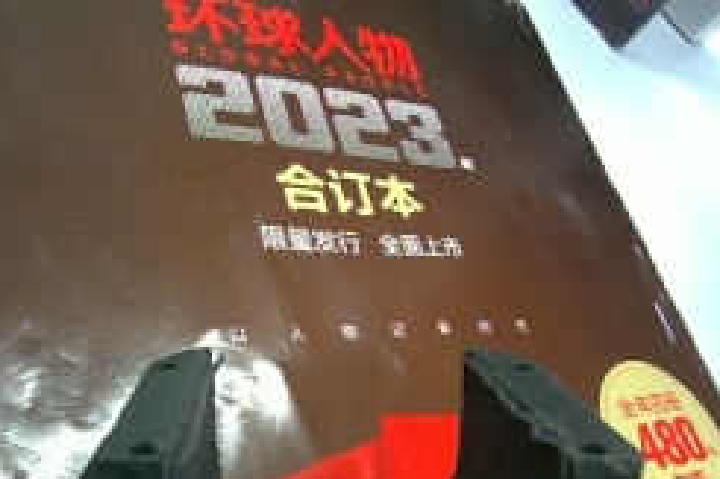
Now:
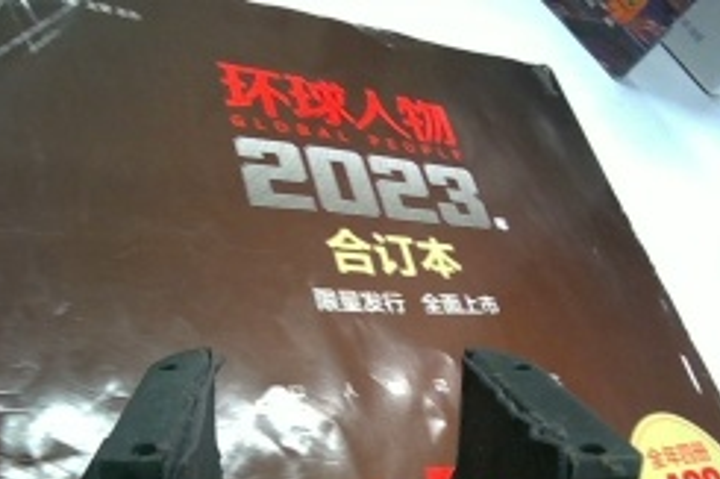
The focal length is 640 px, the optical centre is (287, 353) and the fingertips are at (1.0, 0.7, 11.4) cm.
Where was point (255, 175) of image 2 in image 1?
[197, 104]
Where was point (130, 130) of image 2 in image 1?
[56, 52]
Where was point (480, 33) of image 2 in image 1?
out of view
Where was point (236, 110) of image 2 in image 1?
[178, 35]
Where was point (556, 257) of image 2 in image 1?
[526, 199]
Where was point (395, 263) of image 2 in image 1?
[351, 201]
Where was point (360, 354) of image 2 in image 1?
[309, 295]
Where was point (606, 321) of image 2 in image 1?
[577, 267]
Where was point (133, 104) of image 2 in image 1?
[60, 24]
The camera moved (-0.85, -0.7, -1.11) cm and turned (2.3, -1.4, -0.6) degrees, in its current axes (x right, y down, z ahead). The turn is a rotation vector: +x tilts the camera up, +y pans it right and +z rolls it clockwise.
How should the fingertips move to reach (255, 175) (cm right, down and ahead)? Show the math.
Same point in image 1: (197, 104)
Lens distortion: small
Corrected for the turn = (197, 104) rotated by (-2.3, 1.4, 0.6) degrees = (217, 133)
Parallax in y = 133 - 175 = -42 px
Pixels from centre = 133 - 353 = -220 px
Depth = (focal length * move down - pixels from centre * move ahead) / parallax = (640 * (-0.7) - (-220) * (-1.11)) / (-42) = (-448 - 244.2) / (-42) = -692.2 / (-42) = 16.5 cm
Right of the camera = (x - centre x) * depth / focal length = (255 - 287) * 16.5 / 640 = -0.8 cm
Down from the camera = (y - centre y) * depth / focal length = (175 - 353) * 16.5 / 640 = -4.6 cm
From the fingertips = (right, down, depth) - fingertips = (-0.8, -4.6, 16.5) - (1.0, 0.7, 11.4) = (-1.8, -5.3, 5.1) cm
Would closing now pinch that exact spot? no
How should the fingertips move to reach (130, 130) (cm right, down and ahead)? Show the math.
Same point in image 1: (56, 52)
Lens distortion: small
Corrected for the turn = (56, 52) rotated by (-2.3, 1.4, 0.6) degrees = (80, 83)
Parallax in x = 80 - 130 = -50 px
Pixels from centre = 80 - 287 = -207 px
Depth = (focal length * move right - pixels from centre * move ahead) / parallax = (640 * (-0.85) - (-207) * (-1.11)) / (-50) = (-544 - 229.77) / (-50) = -773.77 / (-50) = 15.5 cm
Right of the camera = (x - centre x) * depth / focal length = (130 - 287) * 15.5 / 640 = -3.8 cm
Down from the camera = (y - centre y) * depth / focal length = (130 - 353) * 15.5 / 640 = -5.4 cm
From the fingertips = (right, down, depth) - fingertips = (-3.8, -5.4, 15.5) - (1.0, 0.7, 11.4) = (-4.8, -6.1, 4.1) cm
Would closing now pinch that exact spot? no
